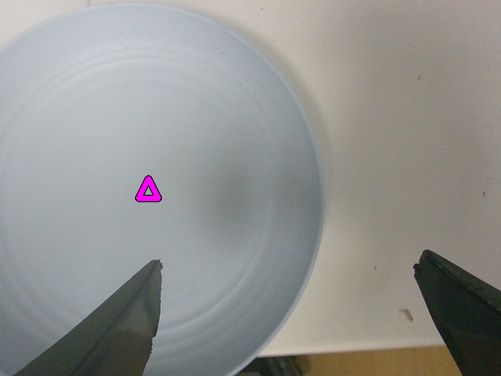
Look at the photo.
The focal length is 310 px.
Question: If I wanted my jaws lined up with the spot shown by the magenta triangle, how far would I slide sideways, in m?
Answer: 0.072 to the left

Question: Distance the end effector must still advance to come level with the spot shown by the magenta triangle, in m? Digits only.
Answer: 0.095

